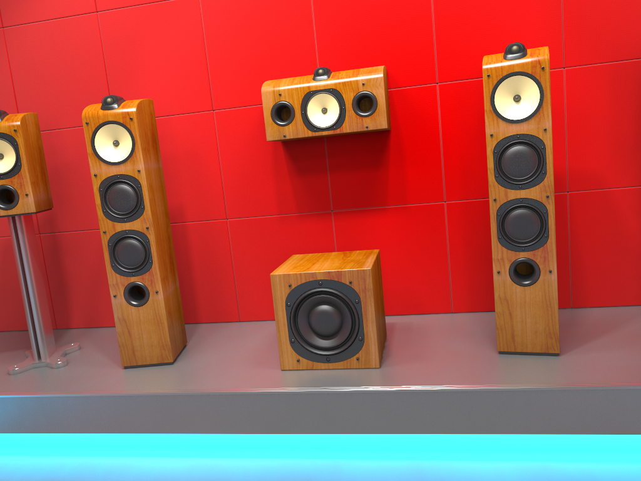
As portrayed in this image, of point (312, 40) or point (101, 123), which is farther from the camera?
point (312, 40)

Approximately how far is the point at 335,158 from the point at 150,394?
1.23 metres

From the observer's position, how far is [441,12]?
2.28 meters

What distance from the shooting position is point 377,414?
5.85ft

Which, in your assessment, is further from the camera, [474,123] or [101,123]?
[474,123]

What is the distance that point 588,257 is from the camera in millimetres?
2332

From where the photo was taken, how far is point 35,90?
2.67 m

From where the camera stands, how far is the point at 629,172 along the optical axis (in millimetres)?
2249

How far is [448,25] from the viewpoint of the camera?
7.48ft

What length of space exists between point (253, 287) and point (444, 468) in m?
1.24

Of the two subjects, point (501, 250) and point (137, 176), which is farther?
point (137, 176)

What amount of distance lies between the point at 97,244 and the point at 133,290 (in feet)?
2.27

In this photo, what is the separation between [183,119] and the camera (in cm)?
256

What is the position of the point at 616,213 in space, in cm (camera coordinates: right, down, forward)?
(122, -11, 228)

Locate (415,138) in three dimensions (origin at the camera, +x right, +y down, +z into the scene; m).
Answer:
(0.41, -0.44, 2.38)

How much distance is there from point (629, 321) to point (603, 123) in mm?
793

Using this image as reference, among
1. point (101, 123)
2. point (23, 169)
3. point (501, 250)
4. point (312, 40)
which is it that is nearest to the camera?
point (501, 250)

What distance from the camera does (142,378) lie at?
2.07 m

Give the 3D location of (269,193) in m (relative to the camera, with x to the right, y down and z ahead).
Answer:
(-0.23, -0.21, 2.54)

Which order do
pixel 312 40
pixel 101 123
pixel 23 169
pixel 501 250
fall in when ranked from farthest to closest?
pixel 312 40, pixel 23 169, pixel 101 123, pixel 501 250

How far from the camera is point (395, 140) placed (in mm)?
2399

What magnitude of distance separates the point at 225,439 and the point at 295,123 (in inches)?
49.1

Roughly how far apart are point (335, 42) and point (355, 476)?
5.61 ft
